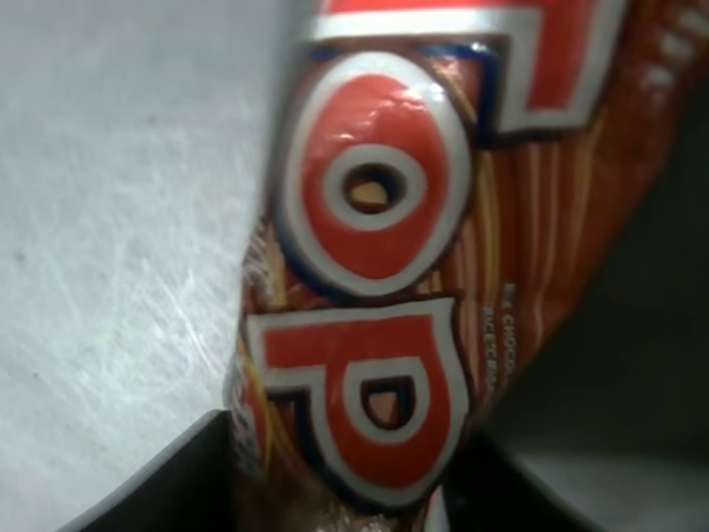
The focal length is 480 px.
depth reading for the spot at [461, 73] (centimetres): 6.8
depth of the spot at [59, 386] (centimetres): 9.4
measured depth of the spot at [483, 141] (centimetres): 7.1
the spot at [50, 383] camera distance (centimetres): 9.4
